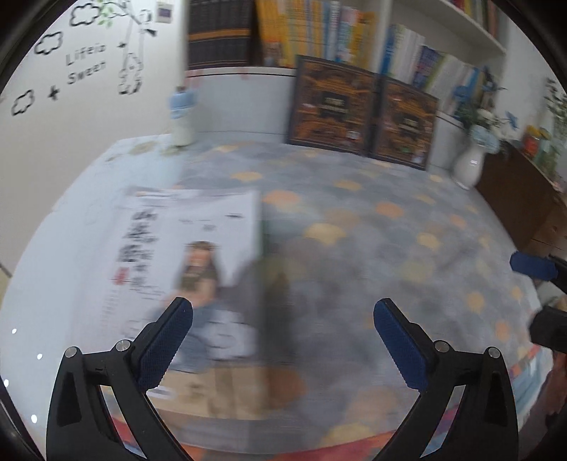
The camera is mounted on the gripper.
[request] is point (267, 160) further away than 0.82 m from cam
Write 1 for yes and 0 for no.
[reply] 0
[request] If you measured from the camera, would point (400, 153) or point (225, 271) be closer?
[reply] point (225, 271)
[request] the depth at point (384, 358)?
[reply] 0.19 m
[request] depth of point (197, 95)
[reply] 0.46 m
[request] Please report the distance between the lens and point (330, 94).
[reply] 0.43 m
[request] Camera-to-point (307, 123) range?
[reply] 0.48 m
